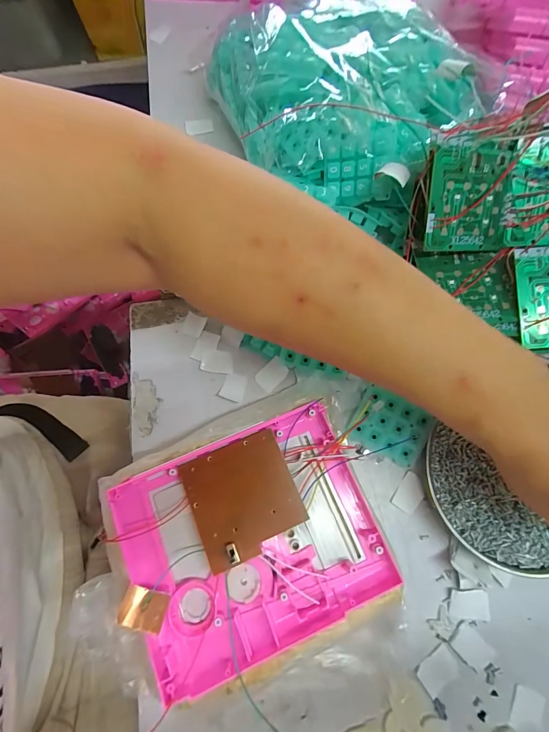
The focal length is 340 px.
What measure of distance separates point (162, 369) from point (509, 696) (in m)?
0.36

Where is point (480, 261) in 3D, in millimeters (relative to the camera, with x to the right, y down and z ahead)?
(162, -83, 265)

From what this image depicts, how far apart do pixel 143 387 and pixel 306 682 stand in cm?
25.5

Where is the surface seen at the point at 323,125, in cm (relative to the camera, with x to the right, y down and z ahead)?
(4.2, -20.4, 28.6)

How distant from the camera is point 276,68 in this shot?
0.28m

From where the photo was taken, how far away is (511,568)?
0.782 feet

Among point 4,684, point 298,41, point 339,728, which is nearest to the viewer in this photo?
point 4,684

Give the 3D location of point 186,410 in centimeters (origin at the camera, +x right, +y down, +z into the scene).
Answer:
(-7.7, 3.9, 29.4)

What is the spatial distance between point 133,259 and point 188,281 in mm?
28

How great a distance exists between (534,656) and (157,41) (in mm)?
703

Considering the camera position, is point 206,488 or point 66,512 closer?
point 206,488

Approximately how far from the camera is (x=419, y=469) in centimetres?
27.3

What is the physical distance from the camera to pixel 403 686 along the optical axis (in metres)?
0.23

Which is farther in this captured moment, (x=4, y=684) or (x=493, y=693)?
(x=493, y=693)

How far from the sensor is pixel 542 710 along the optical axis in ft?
0.77

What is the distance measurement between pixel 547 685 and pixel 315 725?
0.17 metres

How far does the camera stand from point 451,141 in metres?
0.23

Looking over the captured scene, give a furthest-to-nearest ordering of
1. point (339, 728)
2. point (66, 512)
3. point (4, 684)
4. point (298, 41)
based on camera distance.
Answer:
point (66, 512) > point (298, 41) > point (339, 728) > point (4, 684)

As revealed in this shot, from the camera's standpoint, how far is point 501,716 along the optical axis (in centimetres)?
23.3

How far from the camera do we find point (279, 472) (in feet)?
0.80

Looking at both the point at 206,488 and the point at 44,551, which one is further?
the point at 44,551

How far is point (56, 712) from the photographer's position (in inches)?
10.62

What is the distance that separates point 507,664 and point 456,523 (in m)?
0.10
